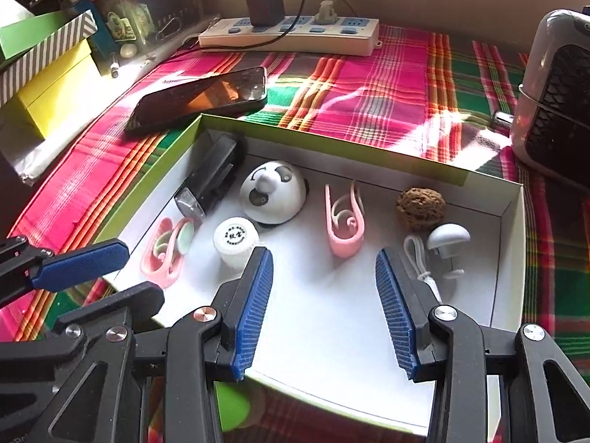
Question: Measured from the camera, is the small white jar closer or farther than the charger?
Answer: Closer

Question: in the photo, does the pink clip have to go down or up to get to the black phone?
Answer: Up

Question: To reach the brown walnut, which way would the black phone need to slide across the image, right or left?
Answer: Right

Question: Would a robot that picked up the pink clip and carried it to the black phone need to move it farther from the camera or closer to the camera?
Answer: Farther

